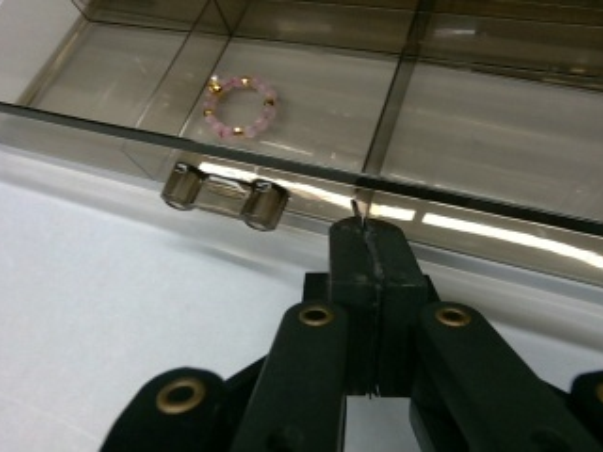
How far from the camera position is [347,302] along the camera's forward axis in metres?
0.070

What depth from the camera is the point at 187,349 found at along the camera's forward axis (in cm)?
11.5

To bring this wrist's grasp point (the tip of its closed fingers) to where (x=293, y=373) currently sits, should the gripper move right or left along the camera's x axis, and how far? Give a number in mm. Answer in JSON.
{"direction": "left", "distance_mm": 17}

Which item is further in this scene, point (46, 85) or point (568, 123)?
point (46, 85)

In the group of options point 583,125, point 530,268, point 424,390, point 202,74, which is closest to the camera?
point 424,390

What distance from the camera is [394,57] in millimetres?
142

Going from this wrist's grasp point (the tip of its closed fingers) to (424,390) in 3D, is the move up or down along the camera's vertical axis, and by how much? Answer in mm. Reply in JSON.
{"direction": "down", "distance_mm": 20}

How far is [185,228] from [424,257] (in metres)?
0.075

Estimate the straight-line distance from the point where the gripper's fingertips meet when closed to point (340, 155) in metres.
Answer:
0.035

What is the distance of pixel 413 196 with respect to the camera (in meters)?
0.078

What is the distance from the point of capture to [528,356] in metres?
0.095

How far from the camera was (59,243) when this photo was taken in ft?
0.462

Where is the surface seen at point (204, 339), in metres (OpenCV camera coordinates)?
(-0.027, 0.032, 0.115)

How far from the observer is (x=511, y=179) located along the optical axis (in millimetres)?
114

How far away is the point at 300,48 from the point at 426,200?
102 millimetres

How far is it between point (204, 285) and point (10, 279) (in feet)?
0.225

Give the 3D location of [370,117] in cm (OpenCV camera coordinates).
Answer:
(2.3, -3.6, 13.4)

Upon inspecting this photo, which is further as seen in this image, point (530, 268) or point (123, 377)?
point (123, 377)

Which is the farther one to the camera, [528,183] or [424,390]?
[528,183]

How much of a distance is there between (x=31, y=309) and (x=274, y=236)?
0.083 metres

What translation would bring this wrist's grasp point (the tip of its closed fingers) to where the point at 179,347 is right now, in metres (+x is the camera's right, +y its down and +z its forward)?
(-0.050, 0.028, 0.005)

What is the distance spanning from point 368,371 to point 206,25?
0.514 ft

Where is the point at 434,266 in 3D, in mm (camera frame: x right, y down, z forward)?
(31, 10, 95)

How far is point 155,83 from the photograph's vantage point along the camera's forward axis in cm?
16.4

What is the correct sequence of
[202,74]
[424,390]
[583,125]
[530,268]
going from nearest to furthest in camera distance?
1. [424,390]
2. [530,268]
3. [583,125]
4. [202,74]

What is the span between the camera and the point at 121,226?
0.453ft

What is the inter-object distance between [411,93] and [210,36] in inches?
3.45
